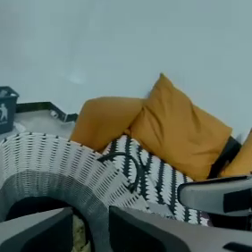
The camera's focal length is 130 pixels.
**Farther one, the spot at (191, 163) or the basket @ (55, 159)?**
The spot at (191, 163)

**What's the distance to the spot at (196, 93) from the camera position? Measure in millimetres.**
Roughly 864 millimetres

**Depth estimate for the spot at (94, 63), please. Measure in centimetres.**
Roughly 102.3 centimetres

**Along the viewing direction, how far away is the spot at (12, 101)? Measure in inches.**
Roughly 24.5 inches

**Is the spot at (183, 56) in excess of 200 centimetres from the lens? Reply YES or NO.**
NO

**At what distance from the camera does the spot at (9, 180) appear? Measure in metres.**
Roughly 0.276 metres

